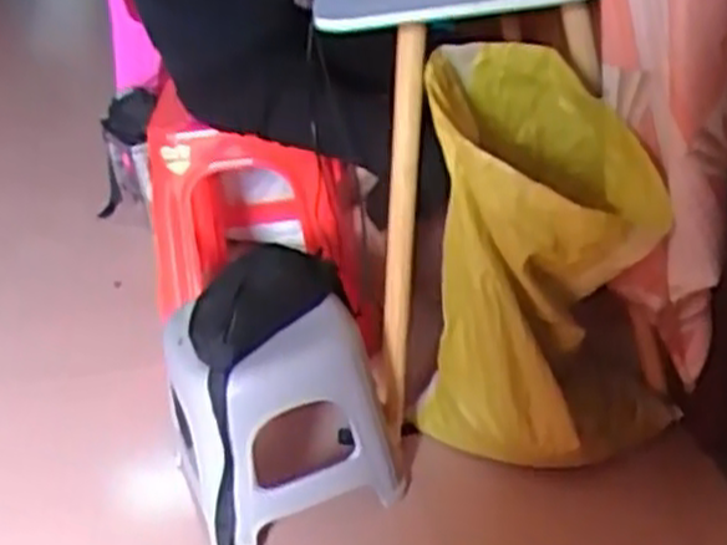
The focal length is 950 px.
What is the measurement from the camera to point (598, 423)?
1572 mm

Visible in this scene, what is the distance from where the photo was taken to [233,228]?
1984mm

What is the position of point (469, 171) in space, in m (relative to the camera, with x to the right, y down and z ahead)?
(0.131, -0.125, 1.162)

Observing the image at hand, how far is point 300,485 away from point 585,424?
502mm

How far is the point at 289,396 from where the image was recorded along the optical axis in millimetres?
1312

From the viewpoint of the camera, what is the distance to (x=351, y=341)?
1.411 metres

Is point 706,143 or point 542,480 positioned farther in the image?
point 542,480

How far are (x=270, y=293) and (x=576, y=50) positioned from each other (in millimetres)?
550

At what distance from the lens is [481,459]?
152.4cm

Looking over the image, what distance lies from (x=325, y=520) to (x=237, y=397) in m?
0.323

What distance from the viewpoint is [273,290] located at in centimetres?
138.7

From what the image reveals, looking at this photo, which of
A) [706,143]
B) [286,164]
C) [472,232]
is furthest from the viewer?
[286,164]

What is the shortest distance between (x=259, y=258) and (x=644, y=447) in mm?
708

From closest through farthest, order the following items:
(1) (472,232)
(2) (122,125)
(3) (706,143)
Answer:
(3) (706,143)
(1) (472,232)
(2) (122,125)

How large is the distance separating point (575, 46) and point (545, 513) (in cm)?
70.7

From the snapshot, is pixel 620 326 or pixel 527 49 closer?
pixel 527 49

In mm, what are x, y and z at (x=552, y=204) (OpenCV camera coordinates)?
(225, -81, 1127)

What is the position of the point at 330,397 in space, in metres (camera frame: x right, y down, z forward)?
(-0.046, 0.176, 1.333)

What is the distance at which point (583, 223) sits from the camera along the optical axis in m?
1.092

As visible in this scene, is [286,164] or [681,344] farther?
[286,164]

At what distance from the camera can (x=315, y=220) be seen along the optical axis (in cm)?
163.7

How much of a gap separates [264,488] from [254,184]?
0.715 metres

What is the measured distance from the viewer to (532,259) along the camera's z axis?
45.14 inches
